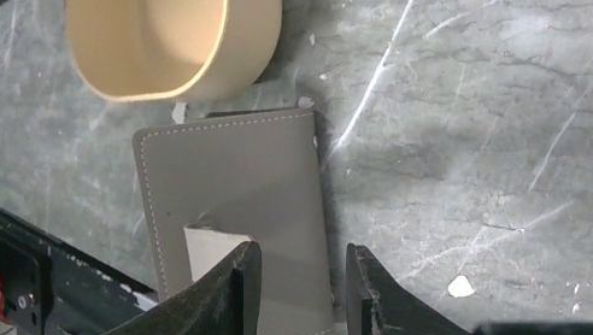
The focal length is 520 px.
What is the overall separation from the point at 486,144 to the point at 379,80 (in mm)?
53

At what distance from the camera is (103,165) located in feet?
1.147

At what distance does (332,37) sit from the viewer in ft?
0.764

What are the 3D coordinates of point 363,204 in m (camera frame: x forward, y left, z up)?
(0.233, -0.030, -0.017)

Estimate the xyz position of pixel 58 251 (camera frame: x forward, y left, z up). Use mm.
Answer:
(397, 178, -63)

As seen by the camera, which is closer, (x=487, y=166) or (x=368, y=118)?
(x=487, y=166)

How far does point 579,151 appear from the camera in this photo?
17.7 cm

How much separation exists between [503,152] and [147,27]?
192 mm

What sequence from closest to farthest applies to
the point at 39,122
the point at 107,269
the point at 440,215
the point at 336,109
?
the point at 440,215
the point at 336,109
the point at 107,269
the point at 39,122

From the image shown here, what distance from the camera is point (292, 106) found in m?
0.251

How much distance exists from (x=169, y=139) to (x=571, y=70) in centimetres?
15.3

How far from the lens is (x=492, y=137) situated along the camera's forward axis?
0.195 m

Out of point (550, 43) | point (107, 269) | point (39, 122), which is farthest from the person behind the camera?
point (39, 122)

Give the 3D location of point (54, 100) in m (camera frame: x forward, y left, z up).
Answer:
(0.374, 0.168, 0.046)

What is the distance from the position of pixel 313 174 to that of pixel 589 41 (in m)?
0.119

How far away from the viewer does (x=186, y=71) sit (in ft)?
0.882

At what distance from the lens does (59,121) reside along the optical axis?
1.226ft

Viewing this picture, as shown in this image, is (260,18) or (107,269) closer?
(260,18)

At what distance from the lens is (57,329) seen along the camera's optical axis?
1.333 feet

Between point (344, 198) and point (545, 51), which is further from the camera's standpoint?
point (344, 198)

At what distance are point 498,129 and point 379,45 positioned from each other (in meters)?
0.061

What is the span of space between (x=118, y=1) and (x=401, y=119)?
0.162 metres

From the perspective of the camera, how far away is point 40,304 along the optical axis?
1.336ft
